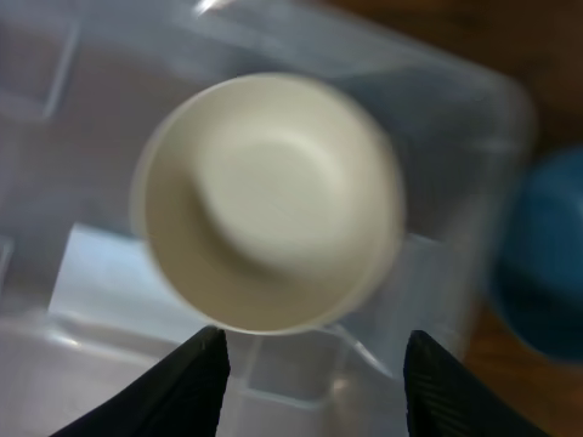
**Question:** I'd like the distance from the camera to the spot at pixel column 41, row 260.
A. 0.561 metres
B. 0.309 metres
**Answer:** B.

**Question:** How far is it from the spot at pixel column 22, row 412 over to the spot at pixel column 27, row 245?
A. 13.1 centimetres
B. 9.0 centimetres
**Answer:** A.

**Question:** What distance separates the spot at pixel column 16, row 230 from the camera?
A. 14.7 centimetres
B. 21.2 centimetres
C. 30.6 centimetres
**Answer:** C.

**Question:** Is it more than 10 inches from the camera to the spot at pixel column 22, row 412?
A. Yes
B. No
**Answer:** A.

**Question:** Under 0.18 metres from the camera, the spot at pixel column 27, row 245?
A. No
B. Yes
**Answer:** A.

